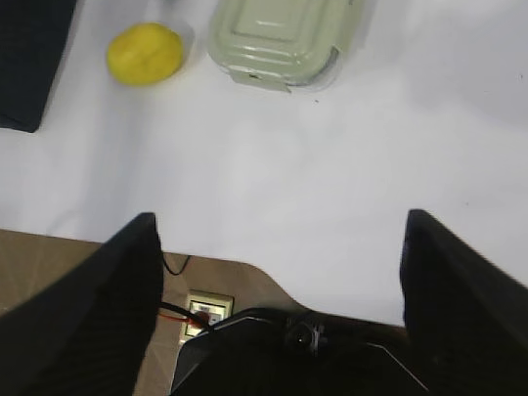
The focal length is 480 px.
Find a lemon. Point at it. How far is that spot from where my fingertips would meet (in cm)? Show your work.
Where the fingertips would meet: pixel (278, 244), depth ≈ 12.1 cm
Lemon: pixel (145, 54), depth ≈ 39.6 cm
Forward = object depth − fingertip depth = 39.6 − 12.1 = 27.5 cm
Right of the fingertips ≈ -11.2 cm
Down from the fingertips ≈ -9.9 cm
Total distance = √(forward² + right² + down²) = √(27.5² + (-11.2)² + (-9.9)²) = 31.3 cm
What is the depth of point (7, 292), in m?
1.40
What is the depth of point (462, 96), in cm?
34.2
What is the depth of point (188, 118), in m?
0.41
